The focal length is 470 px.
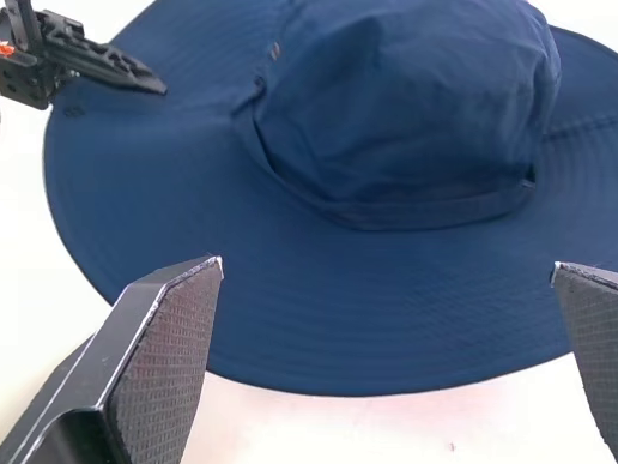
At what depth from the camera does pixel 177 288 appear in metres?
0.079

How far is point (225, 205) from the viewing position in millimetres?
218

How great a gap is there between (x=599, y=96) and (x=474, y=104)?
0.100 m

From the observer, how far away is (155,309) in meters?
0.071

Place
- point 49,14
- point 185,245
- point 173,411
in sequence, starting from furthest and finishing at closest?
point 49,14, point 185,245, point 173,411

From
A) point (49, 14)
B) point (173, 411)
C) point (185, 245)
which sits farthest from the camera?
point (49, 14)

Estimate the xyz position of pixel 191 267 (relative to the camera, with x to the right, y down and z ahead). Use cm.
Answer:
(-2.2, 0.7, 8.9)

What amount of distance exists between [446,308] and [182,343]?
0.125 metres

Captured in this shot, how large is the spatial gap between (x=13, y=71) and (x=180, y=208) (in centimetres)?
14.4

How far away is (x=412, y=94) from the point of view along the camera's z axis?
0.187m

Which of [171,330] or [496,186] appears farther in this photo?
[496,186]

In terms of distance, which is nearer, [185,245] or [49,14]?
[185,245]

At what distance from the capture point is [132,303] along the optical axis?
73mm

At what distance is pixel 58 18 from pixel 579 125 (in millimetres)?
294

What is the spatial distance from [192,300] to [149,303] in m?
0.014

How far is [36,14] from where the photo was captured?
0.273 meters

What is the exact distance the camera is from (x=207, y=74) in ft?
0.934

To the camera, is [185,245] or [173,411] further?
[185,245]

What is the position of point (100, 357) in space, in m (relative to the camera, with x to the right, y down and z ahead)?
(-0.028, 0.017, 0.063)

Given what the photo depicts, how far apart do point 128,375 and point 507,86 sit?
0.185 m

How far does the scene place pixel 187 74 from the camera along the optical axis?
0.287 m

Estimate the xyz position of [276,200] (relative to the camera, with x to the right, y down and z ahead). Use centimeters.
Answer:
(-1.5, -1.4, 22.1)

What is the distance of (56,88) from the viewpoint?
0.944 feet
